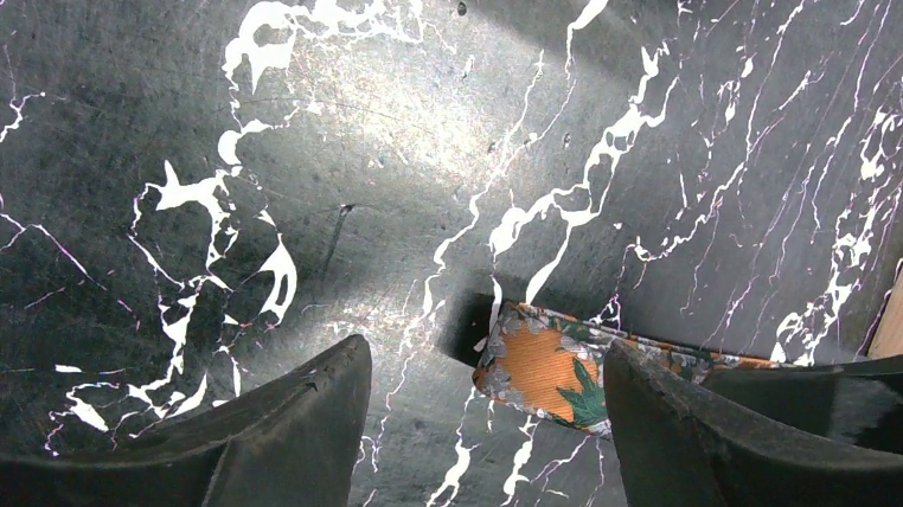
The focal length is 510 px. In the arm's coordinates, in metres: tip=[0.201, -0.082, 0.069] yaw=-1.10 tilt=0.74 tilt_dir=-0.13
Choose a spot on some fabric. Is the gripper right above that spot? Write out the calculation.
Fabric: at (538, 372)
Where the gripper would land: (417, 296)
Error right in the image ≈ 0.041 m
Error up in the image ≈ -0.031 m
Image right, in the arm's axes = (cos(yaw), sin(yaw)) = (cos(-1.10), sin(-1.10)) = (0.454, -0.891)
Image up, in the arm's axes = (-sin(yaw), cos(yaw)) = (0.891, 0.454)
Move = error right × image right + error up × image up = 0.041 × (0.454, -0.891) + (-0.031) × (0.891, 0.454) = (-0.009, -0.051) m
New position = tip + move = (0.201, -0.082) + (-0.009, -0.051) = (0.192, -0.133) m
Length of the move = √((-0.009)² + (-0.051)²) = 0.052 m
Lined up (within 0.02 m)? 0.052 ≥ 0.02, so no
